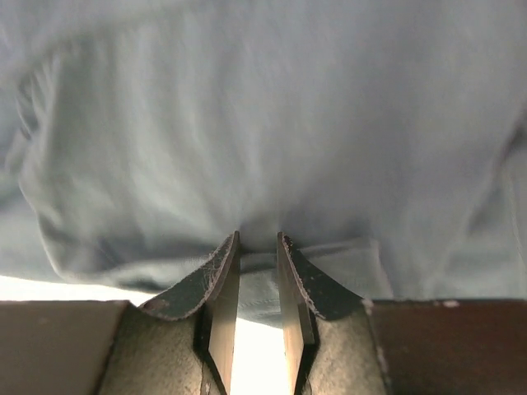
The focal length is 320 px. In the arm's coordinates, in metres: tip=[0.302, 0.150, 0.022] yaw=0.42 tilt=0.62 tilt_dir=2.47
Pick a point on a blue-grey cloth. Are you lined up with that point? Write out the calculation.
Blue-grey cloth: pixel (354, 127)
Where the gripper would land if lowered straight down: (258, 241)
Gap right in the image ~ 0.039 m
Gap up in the image ~ 0.054 m
Image right, in the arm's axes = (cos(yaw), sin(yaw)) = (cos(0.42), sin(0.42)) = (0.913, 0.408)
Image up, in the arm's axes = (-sin(yaw), cos(yaw)) = (-0.408, 0.913)
Move = gap right * image right + gap up * image up = 0.039 * (0.913, 0.408) + 0.054 * (-0.408, 0.913) = (0.014, 0.065) m
New position = tip + move = (0.302, 0.150) + (0.014, 0.065) = (0.316, 0.215) m
Length of the move = sqrt(0.014**2 + 0.065**2) = 0.066 m
Lined up (within 0.02 m)? 0.066 >= 0.02, so no
